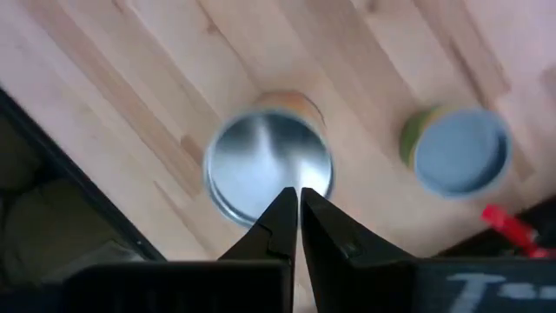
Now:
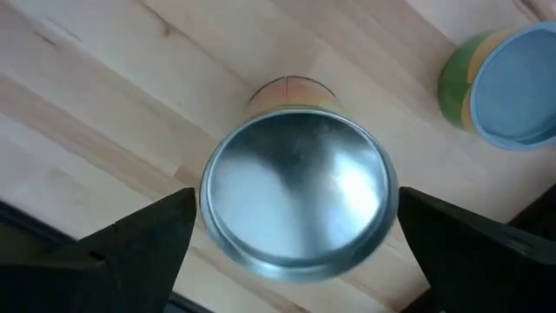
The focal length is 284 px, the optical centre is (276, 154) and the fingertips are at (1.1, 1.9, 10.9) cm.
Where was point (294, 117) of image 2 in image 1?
[285, 120]
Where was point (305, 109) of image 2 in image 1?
[294, 117]
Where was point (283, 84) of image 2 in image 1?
[287, 95]
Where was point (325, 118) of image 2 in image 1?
[304, 128]
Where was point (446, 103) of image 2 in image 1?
[402, 148]
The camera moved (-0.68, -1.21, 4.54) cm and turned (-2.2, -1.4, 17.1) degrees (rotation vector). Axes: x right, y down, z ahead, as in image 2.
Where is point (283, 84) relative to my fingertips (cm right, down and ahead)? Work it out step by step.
In image 1: (287, 95)
Lens distortion: small
With the camera's turn undone = (287, 95) rotated by (2.2, 1.4, -17.1) degrees = (274, 82)
Disparity in x = 274 - 283 = -9 px, too small to triangulate
Estimated depth ≈ 15.9 cm
Right of the camera = (x - centre x) · depth / focal length = (283 - 276) · 15.9 / 284 = 0.4 cm
Down from the camera = (y - centre y) · depth / focal length = (84 - 154) · 15.9 / 284 = -3.9 cm
Offset = (right, down, depth) - fingertips = (0.4, -3.9, 15.9) - (1.1, 1.9, 10.9) = (-0.7, -5.8, 5.0) cm
Between the fingers? no
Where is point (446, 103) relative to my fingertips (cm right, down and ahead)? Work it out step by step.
In image 1: (402, 148)
Lens distortion: small
With the camera's turn undone = (402, 148) rotated by (2.2, 1.4, -17.1) degrees = (402, 99)
Disparity in x = 402 - 446 = -44 px
Pixels from centre = 402 - 276 = 126 px
Depth = (focal length · move right - pixels from centre · move ahead) / disparity = (284 · (-0.68) - 126 · 4.54) / (-44) = (-193.12 - 572.04) / (-44) = -765.16 / (-44) = 17.4 cm
Right of the camera = (x - centre x) · depth / focal length = (446 - 276) · 17.4 / 284 = 10.4 cm
Down from the camera = (y - centre y) · depth / focal length = (103 - 154) · 17.4 / 284 = -3.1 cm
Offset = (right, down, depth) - fingertips = (10.4, -3.1, 17.4) - (1.1, 1.9, 10.9) = (9.3, -5.0, 6.5) cm
Between the fingers? no
